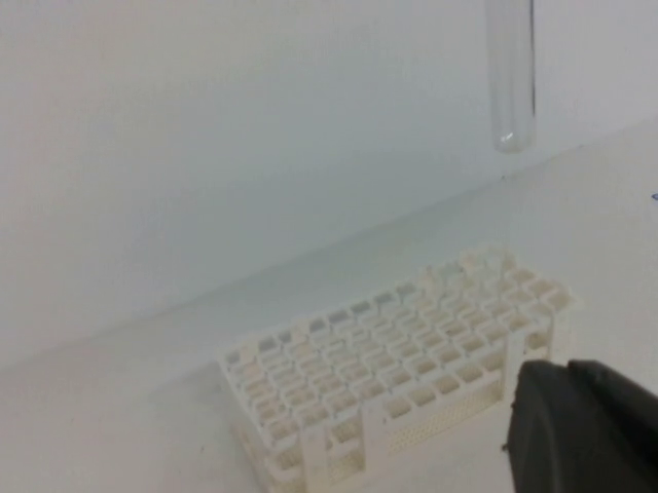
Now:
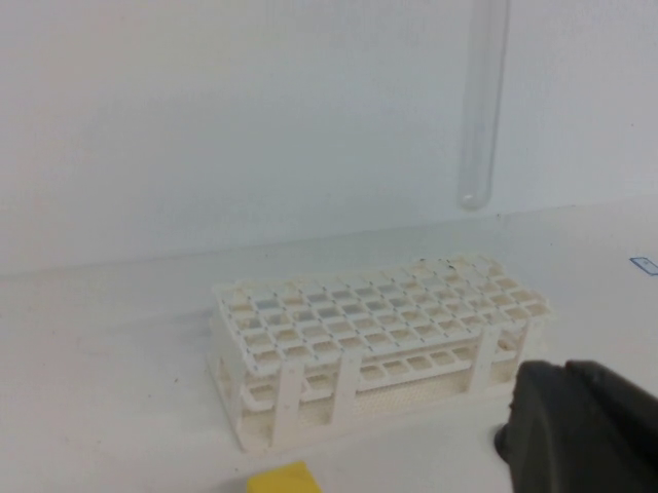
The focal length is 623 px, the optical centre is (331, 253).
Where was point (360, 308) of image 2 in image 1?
[372, 342]
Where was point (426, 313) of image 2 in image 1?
[442, 332]
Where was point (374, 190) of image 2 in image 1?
[367, 187]
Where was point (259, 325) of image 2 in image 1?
[270, 387]
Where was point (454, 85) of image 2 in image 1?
[428, 60]
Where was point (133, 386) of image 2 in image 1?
[159, 466]
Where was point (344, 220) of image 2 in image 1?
[343, 224]
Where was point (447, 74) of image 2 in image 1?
[418, 50]
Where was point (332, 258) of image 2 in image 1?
[338, 268]
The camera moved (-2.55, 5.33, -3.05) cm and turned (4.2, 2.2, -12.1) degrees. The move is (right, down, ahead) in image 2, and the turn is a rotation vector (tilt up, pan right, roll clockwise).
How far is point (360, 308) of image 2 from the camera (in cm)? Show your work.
In image 1: (372, 342)
Lens distortion: small
Corrected for the turn = (372, 342) rotated by (-4.2, -2.2, 12.1) degrees = (324, 393)
Parallax in y = 393 - 308 = 85 px
Pixels from centre = 393 - 253 = 140 px
Depth = (focal length × move down - pixels from centre × move ahead) / parallax = (623 × 5.33 - 140 × (-3.05)) / 85 = (3320.59 - (-427)) / 85 = 3747.59 / 85 = 44.1 cm
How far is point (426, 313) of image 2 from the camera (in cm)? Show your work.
In image 1: (442, 332)
Lens distortion: small
Corrected for the turn = (442, 332) rotated by (-4.2, -2.2, 12.1) degrees = (395, 397)
Parallax in y = 397 - 313 = 84 px
Pixels from centre = 397 - 253 = 144 px
Depth = (focal length × move down - pixels from centre × move ahead) / parallax = (623 × 5.33 - 144 × (-3.05)) / 84 = (3320.59 - (-439.2)) / 84 = 3759.79 / 84 = 44.8 cm
